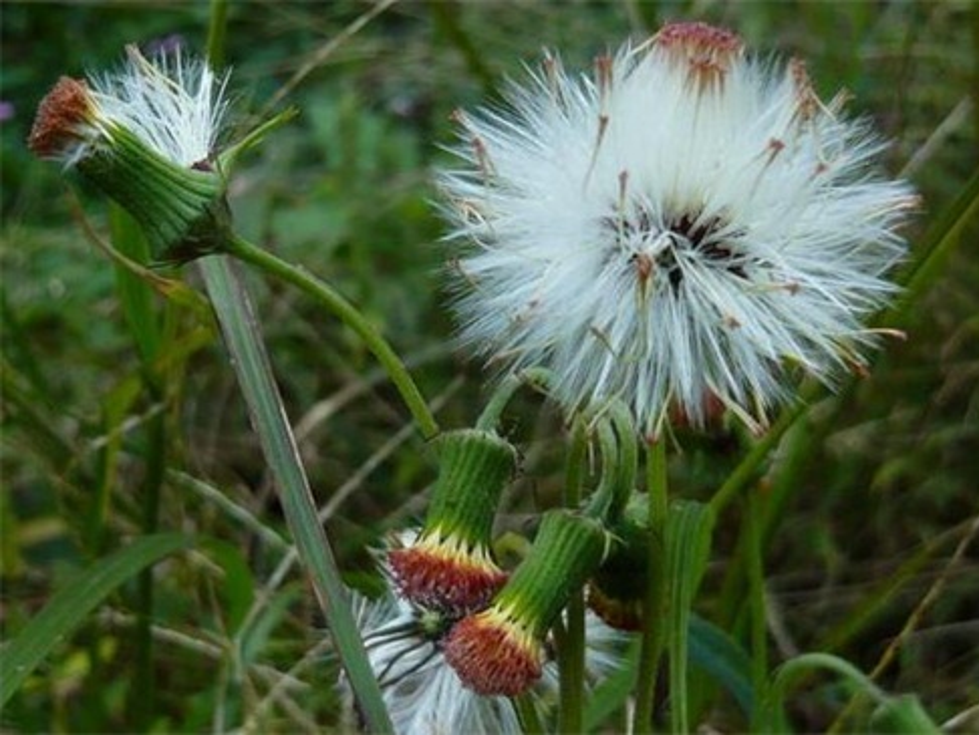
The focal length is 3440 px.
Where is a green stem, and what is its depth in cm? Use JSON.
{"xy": [289, 474], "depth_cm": 22.9}
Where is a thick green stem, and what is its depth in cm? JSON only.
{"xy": [653, 589], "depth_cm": 23.1}
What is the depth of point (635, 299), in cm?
22.7
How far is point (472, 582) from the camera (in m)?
0.226
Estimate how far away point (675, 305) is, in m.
0.228
